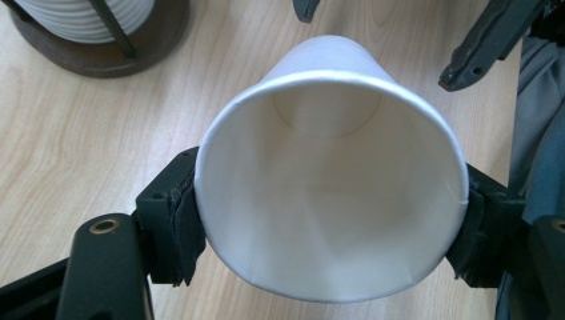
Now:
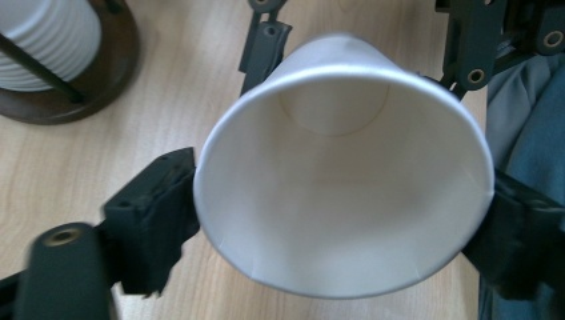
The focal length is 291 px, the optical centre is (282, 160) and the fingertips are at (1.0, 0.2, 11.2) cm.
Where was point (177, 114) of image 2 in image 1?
[222, 77]
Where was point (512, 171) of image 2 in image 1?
[539, 162]
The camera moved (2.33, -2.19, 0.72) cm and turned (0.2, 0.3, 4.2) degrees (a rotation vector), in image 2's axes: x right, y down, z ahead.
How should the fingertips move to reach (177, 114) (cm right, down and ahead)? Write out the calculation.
In image 1: (222, 77)
Lens distortion: small
Corrected for the turn = (222, 77) rotated by (-0.2, -0.3, -4.2) degrees = (215, 83)
Parallax in x = 215 − 177 = 38 px
Pixels from centre = 215 − 282 = -67 px
Depth = (focal length × move right − pixels from centre × move ahead) ÷ parallax = (291 × 2.33 − (-67) × 0.72) ÷ 38 = (678.03 − (-48.24)) ÷ 38 = 726.27 ÷ 38 = 19.1 cm
Right of the camera = (x − centre x) × depth ÷ focal length = (177 − 282) × 19.1 ÷ 291 = -6.9 cm
Down from the camera = (y − centre y) × depth ÷ focal length = (114 − 160) × 19.1 ÷ 291 = -3.0 cm
From the fingertips = (right, down, depth) − fingertips = (-6.9, -3.0, 19.1) − (1.0, 0.2, 11.2) = (-7.9, -3.2, 7.9) cm
Between the fingers? no
